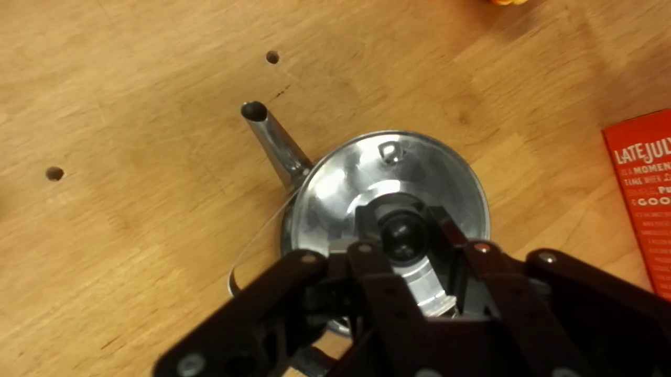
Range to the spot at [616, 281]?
10.9 cm or so.

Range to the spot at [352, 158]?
18.1 cm or so.

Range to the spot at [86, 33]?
25.3 cm or so.

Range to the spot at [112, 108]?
25.2 cm or so.

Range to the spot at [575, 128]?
32.2 cm or so.

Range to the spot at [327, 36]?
28.6 cm or so.

